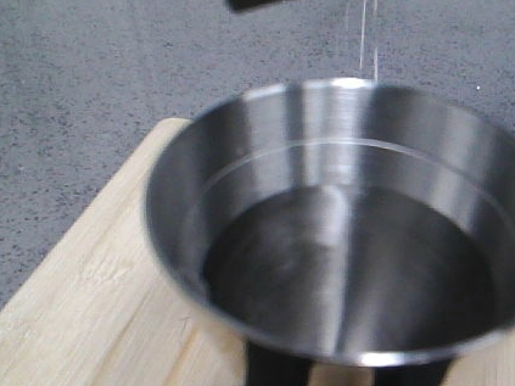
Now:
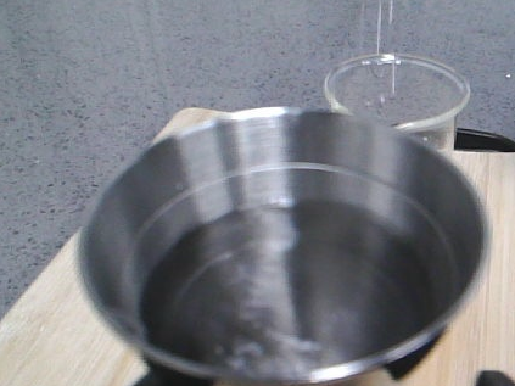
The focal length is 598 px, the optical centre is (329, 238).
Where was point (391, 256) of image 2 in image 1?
moved
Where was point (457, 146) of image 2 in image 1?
hidden
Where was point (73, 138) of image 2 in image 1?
[57, 145]
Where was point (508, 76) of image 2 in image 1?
[478, 87]
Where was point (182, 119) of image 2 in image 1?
[163, 129]
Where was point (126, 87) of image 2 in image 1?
[108, 93]
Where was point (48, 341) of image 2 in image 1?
[32, 347]
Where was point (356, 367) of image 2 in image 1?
moved
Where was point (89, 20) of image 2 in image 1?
[73, 24]
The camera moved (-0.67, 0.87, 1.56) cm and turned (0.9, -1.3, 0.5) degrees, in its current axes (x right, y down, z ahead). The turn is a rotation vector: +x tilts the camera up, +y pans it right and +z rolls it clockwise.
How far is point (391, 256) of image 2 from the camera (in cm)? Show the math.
Match in image 1: it moved, so can't triangulate
Depth by eye ≈ 10.2 cm
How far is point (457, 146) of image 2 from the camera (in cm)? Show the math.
Match in image 1: hidden, so can't triangulate
Depth by eye ≈ 31.3 cm
